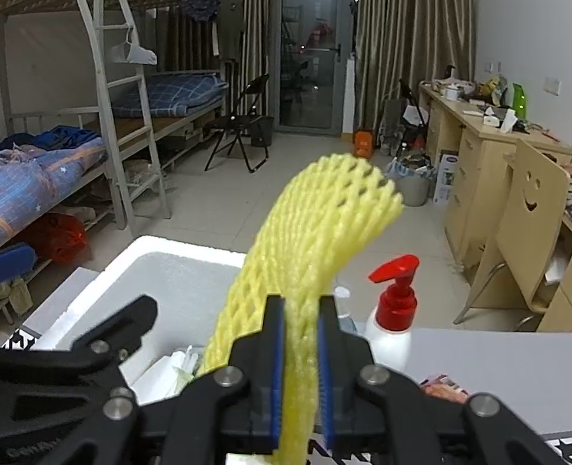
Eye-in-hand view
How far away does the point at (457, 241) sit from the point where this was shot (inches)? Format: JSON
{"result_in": 71.1}

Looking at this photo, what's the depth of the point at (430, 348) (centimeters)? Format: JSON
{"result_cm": 39.9}

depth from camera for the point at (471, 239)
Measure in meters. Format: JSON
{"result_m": 1.670}

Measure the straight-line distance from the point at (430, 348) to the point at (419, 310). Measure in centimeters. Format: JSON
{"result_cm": 122.9}

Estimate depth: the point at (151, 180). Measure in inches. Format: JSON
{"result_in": 79.8}

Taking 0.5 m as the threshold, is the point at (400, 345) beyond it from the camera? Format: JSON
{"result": false}

